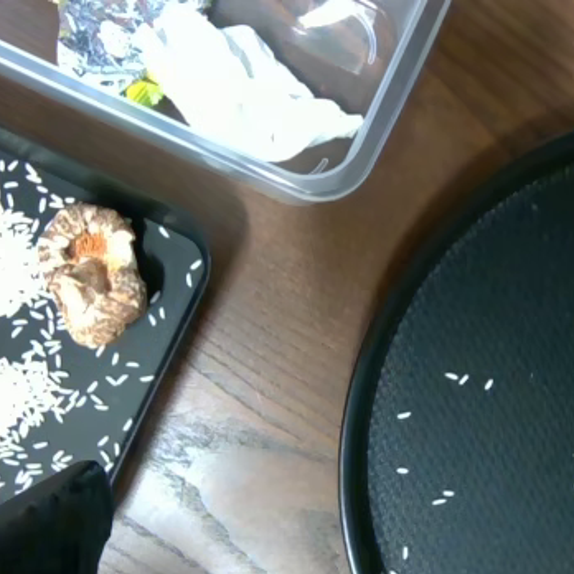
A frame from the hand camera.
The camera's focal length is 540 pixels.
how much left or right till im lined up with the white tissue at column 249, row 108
5.3 cm left.

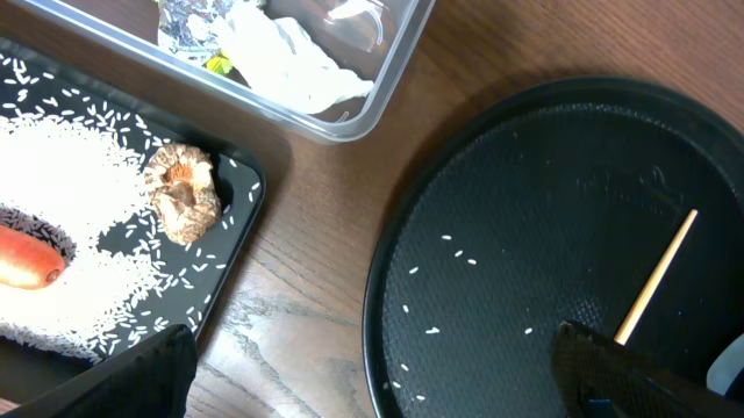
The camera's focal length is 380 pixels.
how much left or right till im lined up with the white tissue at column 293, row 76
5.3 cm left.

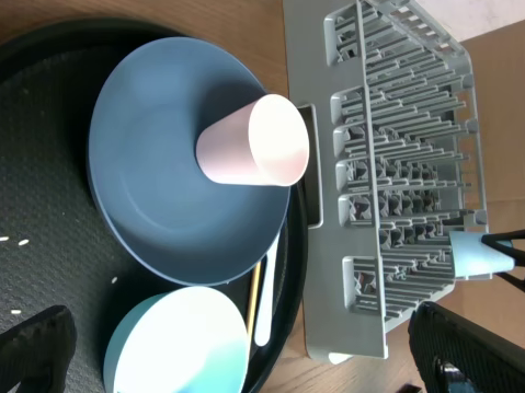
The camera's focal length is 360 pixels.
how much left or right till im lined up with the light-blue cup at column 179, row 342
5.5 cm left.

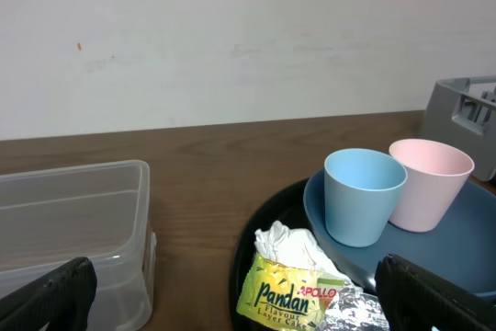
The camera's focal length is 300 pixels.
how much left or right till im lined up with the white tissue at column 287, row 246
4.7 cm right.

